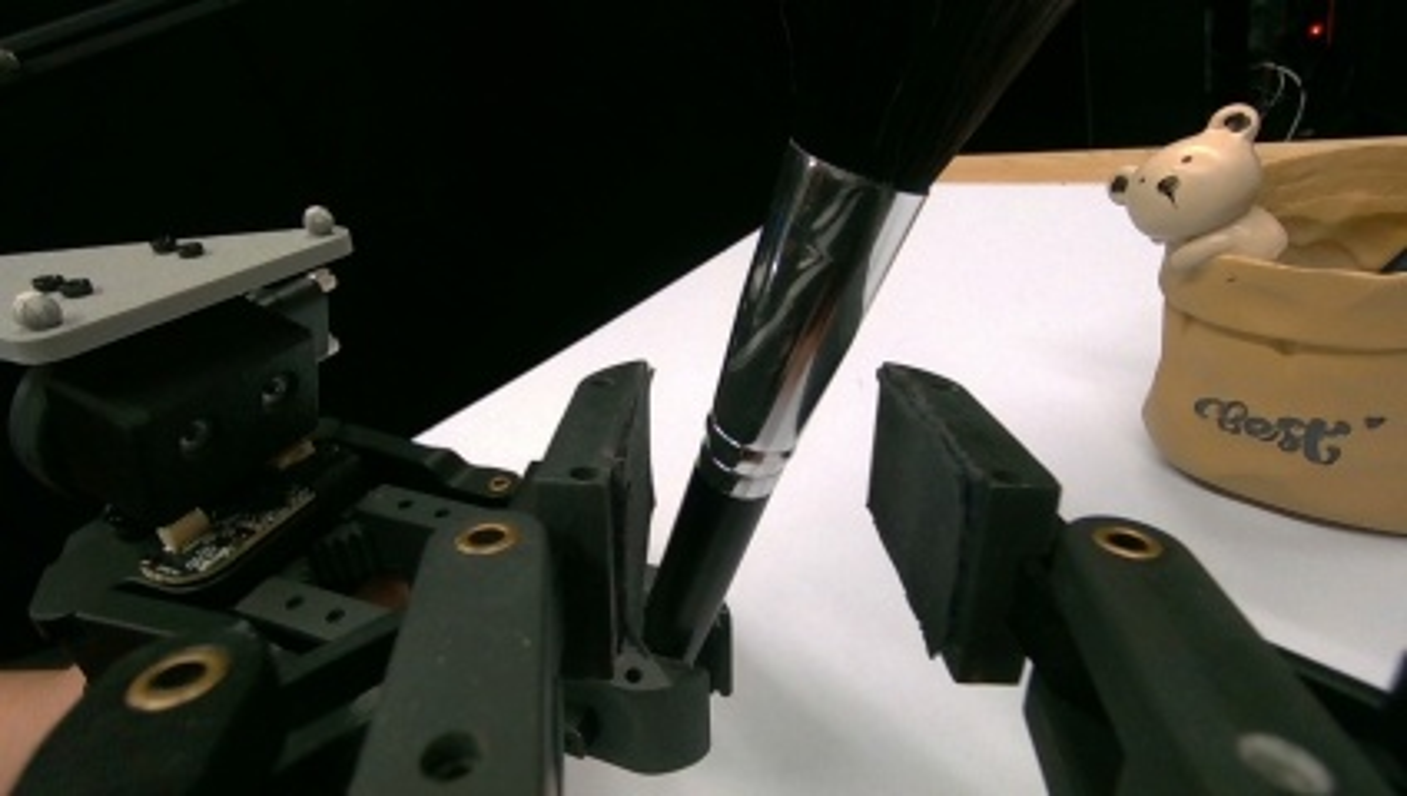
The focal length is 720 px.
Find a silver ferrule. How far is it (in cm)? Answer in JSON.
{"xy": [837, 223], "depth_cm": 7.7}
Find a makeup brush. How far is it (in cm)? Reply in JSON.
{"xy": [907, 64], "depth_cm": 6.5}
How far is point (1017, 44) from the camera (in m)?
0.064
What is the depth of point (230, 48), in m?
0.831
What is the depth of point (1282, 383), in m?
0.172
